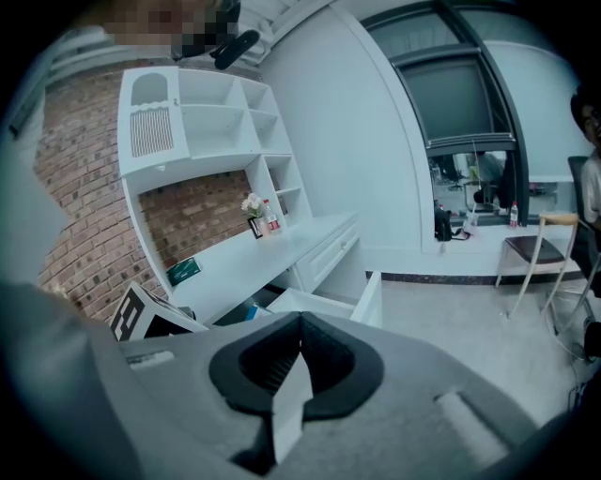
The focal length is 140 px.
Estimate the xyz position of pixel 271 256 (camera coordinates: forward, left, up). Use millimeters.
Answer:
(533, 116, -68)

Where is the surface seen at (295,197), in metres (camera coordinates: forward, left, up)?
(1.090, 0.054, 0.330)

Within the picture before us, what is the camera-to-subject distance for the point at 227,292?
348 millimetres

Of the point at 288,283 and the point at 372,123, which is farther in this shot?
the point at 372,123

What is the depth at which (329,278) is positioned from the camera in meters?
1.200

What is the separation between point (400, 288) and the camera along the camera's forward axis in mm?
1074

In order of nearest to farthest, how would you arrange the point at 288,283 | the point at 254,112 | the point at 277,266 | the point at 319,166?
the point at 277,266
the point at 288,283
the point at 254,112
the point at 319,166

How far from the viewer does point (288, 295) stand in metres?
0.489

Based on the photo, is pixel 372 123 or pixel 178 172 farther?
pixel 372 123

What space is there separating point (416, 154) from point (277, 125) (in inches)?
40.51

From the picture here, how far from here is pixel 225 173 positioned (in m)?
0.895

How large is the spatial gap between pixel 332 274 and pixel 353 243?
0.440 m

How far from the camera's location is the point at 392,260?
1104 mm

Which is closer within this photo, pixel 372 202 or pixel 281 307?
pixel 281 307

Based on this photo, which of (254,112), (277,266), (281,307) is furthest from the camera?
(254,112)

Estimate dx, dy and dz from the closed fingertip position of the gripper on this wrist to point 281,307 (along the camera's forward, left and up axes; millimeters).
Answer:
(353, 66, -185)

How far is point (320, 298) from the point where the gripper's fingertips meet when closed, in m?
0.337

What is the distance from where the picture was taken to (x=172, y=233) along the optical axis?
25.79 inches

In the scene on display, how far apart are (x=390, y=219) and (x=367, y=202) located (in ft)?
0.741

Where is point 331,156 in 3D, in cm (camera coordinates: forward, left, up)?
(107.2, -25.0, 69.6)

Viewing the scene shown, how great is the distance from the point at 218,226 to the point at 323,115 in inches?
47.41

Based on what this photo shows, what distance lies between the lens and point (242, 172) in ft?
3.256

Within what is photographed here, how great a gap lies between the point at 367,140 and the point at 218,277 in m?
1.253

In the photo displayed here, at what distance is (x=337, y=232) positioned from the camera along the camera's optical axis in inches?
26.33

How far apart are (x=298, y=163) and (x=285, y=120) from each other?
0.477 meters

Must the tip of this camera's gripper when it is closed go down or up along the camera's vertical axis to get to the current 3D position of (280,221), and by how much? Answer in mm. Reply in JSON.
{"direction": "up", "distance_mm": 163}

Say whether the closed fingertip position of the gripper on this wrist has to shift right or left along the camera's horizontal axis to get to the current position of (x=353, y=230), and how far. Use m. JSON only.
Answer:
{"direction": "right", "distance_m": 0.316}
